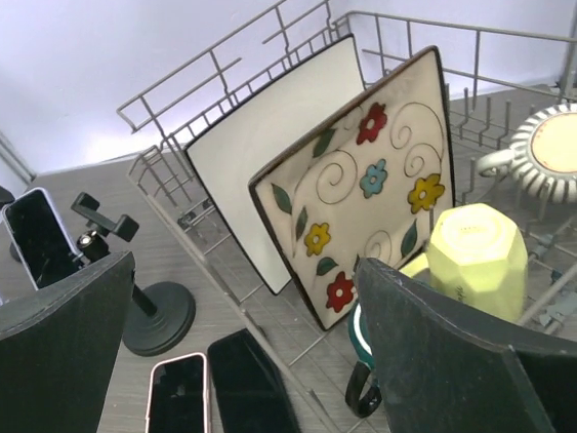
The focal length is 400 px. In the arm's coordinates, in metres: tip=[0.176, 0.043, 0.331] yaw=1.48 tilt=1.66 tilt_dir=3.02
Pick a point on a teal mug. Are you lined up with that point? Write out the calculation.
Teal mug: at (364, 405)
Going straight down, the gripper lands at: (334, 419)
Offset right in the picture ≈ 0.013 m
Offset up in the picture ≈ 0.039 m
Picture right, in the arm's axes = (cos(yaw), sin(yaw)) = (cos(1.48), sin(1.48)) = (0.091, 0.996)
Picture up, in the arm's axes = (-sin(yaw), cos(yaw)) = (-0.996, 0.091)
Move = offset right × picture right + offset up × picture up = 0.013 × (0.091, 0.996) + 0.039 × (-0.996, 0.091) = (-0.038, 0.016) m
Goal = tip + move = (0.176, 0.043) + (-0.038, 0.016) = (0.138, 0.059) m
Length of the move = √((-0.038)² + 0.016²) = 0.041 m
Lined up (within 0.02 m)? 0.041 ≥ 0.02, so no
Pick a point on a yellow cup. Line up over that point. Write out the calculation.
Yellow cup: at (472, 259)
Going straight down, the gripper lands at: (334, 419)
Offset right in the picture ≈ 0.122 m
Offset up in the picture ≈ 0.103 m
Picture right, in the arm's axes = (cos(yaw), sin(yaw)) = (cos(1.48), sin(1.48)) = (0.091, 0.996)
Picture up, in the arm's axes = (-sin(yaw), cos(yaw)) = (-0.996, 0.091)
Move = offset right × picture right + offset up × picture up = 0.122 × (0.091, 0.996) + 0.103 × (-0.996, 0.091) = (-0.091, 0.131) m
Goal = tip + move = (0.176, 0.043) + (-0.091, 0.131) = (0.085, 0.174) m
Length of the move = √((-0.091)² + 0.131²) = 0.160 m
Lined up before moving (within 0.02 m)? 0.160 ≥ 0.02, so no
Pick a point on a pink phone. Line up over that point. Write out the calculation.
Pink phone: at (177, 431)
Going straight down, the gripper lands at: (334, 419)
Offset right in the picture ≈ -0.192 m
Offset up in the picture ≈ 0.052 m, after correcting for the viewing angle (in raw pixels, the point is below the landing spot)
Picture right, in the arm's axes = (cos(yaw), sin(yaw)) = (cos(1.48), sin(1.48)) = (0.091, 0.996)
Picture up, in the arm's axes = (-sin(yaw), cos(yaw)) = (-0.996, 0.091)
Move = offset right × picture right + offset up × picture up = -0.192 × (0.091, 0.996) + 0.052 × (-0.996, 0.091) = (-0.069, -0.187) m
Goal = tip + move = (0.176, 0.043) + (-0.069, -0.187) = (0.107, -0.144) m
Length of the move = √((-0.069)² + (-0.187)²) = 0.199 m
Lined up before moving (within 0.02 m)? 0.199 ≥ 0.02, so no
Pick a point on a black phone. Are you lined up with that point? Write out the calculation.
Black phone: at (256, 412)
Going straight down, the gripper lands at: (334, 419)
Offset right in the picture ≈ -0.102 m
Offset up in the picture ≈ 0.062 m
Picture right, in the arm's axes = (cos(yaw), sin(yaw)) = (cos(1.48), sin(1.48)) = (0.091, 0.996)
Picture up, in the arm's axes = (-sin(yaw), cos(yaw)) = (-0.996, 0.091)
Move = offset right × picture right + offset up × picture up = -0.102 × (0.091, 0.996) + 0.062 × (-0.996, 0.091) = (-0.071, -0.096) m
Goal = tip + move = (0.176, 0.043) + (-0.071, -0.096) = (0.105, -0.053) m
Length of the move = √((-0.071)² + (-0.096)²) = 0.119 m
Lined up (within 0.02 m)? 0.119 ≥ 0.02, so no
